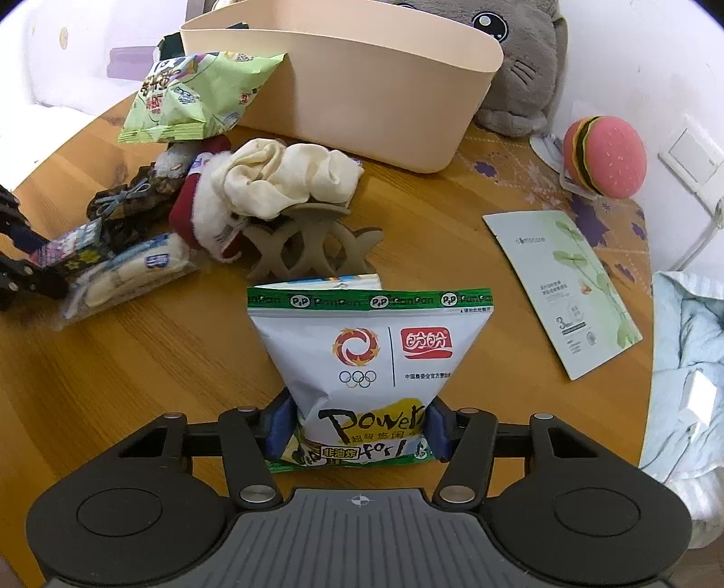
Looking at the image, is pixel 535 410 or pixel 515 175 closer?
pixel 535 410

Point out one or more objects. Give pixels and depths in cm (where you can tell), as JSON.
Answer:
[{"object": "green snack bag", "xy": [190, 97], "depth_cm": 16.6}, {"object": "small white box", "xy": [337, 282]}, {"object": "cream plastic bin", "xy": [362, 82], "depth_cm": 20.3}, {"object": "pink burger toy", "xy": [604, 156], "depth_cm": 23.6}, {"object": "grey plush cat", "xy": [521, 68], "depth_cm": 27.6}, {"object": "pale leaf-print sachet", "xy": [566, 290], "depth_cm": 24.6}]

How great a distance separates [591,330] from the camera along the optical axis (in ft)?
0.763

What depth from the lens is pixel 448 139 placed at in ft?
0.782

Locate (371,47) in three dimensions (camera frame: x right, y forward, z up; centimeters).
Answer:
(0.8, 17.5, 18.0)

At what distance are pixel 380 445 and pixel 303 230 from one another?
0.125 metres

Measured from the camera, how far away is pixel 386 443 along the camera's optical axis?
0.400ft

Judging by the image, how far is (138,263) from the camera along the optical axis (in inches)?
7.33

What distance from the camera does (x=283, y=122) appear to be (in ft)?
0.865

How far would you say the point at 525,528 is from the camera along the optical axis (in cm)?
4.5

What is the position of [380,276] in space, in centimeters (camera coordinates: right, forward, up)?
(1.4, 22.9, 2.8)

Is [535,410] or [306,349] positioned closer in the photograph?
[306,349]

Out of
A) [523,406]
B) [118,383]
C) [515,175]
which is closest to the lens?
[118,383]

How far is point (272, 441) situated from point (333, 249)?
13.9 cm

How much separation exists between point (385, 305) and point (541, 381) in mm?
155

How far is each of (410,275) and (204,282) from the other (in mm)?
140

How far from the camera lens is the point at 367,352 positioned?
116 millimetres

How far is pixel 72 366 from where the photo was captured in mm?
167
